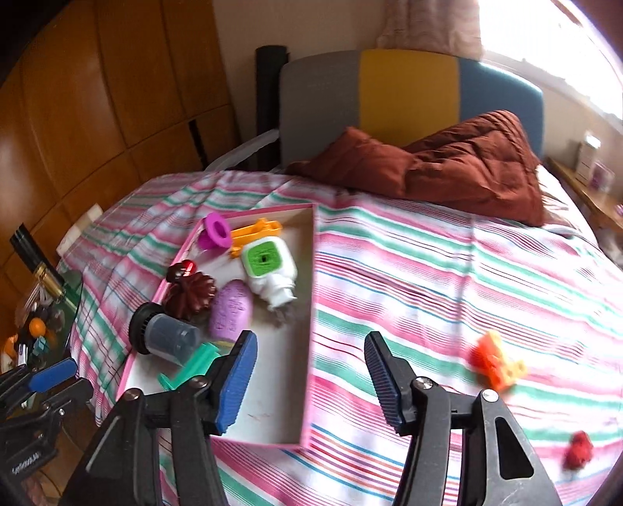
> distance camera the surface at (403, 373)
8.0 cm.
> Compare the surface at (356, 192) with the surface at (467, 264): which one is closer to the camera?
The surface at (467, 264).
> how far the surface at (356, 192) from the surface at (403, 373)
36.2 cm.
